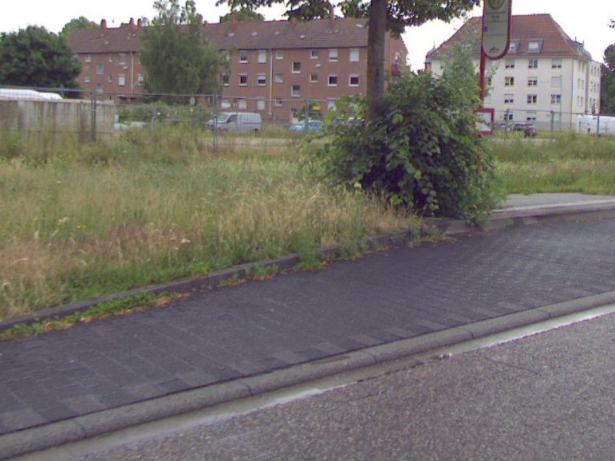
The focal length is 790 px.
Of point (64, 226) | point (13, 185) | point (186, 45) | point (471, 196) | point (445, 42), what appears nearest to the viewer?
point (64, 226)

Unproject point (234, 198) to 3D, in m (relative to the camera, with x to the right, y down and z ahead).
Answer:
(-0.82, -0.36, 8.96)

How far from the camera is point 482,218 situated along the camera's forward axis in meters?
10.6

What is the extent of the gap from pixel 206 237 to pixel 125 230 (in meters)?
0.81

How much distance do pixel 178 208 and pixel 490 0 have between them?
6443mm

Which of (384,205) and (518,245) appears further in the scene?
(384,205)

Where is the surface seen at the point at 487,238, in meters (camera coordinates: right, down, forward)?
(2.24, 0.08, 9.89)

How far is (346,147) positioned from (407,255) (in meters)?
3.14

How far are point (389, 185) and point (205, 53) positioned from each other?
67.7 m

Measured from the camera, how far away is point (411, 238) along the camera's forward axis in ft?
31.1

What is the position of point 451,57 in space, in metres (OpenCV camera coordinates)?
(5.67, -6.53, 30.70)

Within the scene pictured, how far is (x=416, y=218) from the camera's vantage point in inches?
378

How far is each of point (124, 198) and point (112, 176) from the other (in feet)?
4.73

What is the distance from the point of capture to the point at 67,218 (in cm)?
844

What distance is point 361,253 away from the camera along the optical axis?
8567mm

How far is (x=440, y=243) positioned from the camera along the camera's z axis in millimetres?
9355

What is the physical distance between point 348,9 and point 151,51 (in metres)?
66.1

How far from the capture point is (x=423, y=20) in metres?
12.5

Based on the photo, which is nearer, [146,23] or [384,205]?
[384,205]

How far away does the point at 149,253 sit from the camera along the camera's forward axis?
23.3 feet

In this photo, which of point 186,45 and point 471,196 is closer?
point 471,196

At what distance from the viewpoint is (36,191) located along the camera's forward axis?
9240mm

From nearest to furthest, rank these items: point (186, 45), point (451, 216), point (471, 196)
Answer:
point (451, 216) < point (471, 196) < point (186, 45)
